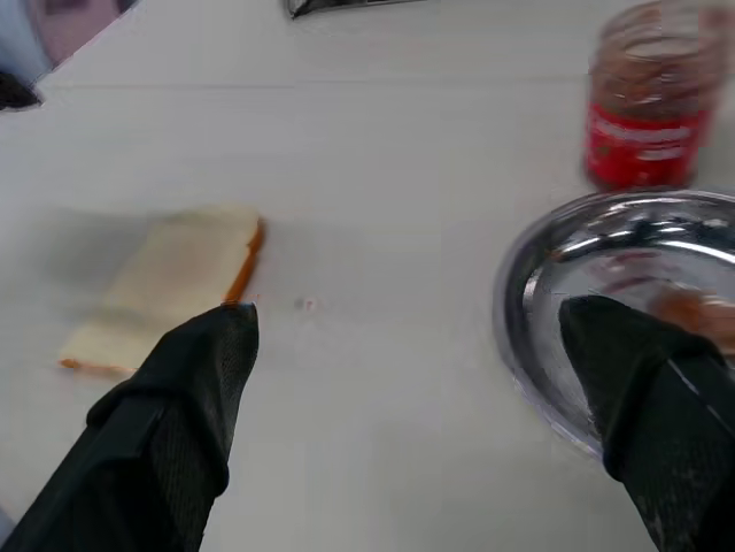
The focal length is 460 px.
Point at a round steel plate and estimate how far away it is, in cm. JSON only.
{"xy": [618, 246], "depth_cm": 22.8}
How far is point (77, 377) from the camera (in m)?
0.284
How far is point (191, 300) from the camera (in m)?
0.287
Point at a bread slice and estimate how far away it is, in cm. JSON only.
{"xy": [192, 265], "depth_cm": 30.6}
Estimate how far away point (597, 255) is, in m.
0.229
